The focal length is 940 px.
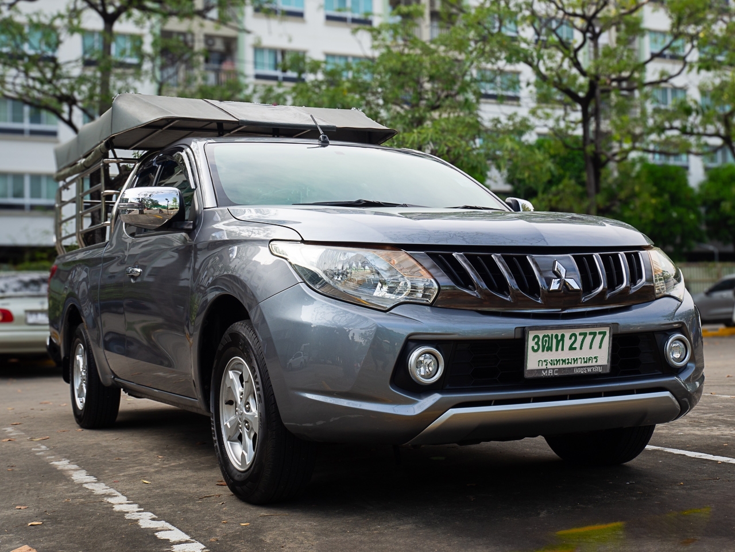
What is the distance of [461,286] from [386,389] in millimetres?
508

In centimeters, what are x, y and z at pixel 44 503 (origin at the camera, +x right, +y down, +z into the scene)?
(-156, 110, 454)

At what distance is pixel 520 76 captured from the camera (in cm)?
4634

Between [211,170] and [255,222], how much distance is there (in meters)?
0.87

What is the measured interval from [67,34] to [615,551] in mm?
23055

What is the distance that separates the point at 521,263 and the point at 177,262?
1934mm

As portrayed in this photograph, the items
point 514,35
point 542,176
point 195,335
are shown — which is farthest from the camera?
point 514,35

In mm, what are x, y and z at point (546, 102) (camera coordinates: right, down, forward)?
(4699, -4549, 24594)

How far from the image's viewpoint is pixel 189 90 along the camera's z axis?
2605 centimetres

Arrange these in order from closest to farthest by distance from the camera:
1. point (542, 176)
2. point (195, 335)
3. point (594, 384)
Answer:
1. point (594, 384)
2. point (195, 335)
3. point (542, 176)

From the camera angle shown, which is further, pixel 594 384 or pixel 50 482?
pixel 50 482

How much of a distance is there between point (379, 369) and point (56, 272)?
478 cm

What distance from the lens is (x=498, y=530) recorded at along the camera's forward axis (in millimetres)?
3701

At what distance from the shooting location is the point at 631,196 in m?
25.9

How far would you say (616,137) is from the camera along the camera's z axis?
23.9 metres

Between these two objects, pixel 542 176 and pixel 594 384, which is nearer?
pixel 594 384

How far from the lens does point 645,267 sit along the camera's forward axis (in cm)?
415

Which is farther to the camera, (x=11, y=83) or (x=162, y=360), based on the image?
(x=11, y=83)

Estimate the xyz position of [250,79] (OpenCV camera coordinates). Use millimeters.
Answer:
(-5121, -8619, 41156)

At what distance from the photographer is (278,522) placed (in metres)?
3.93

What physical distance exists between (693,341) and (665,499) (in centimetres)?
71

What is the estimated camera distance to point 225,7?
2397 centimetres

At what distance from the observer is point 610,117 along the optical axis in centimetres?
2623
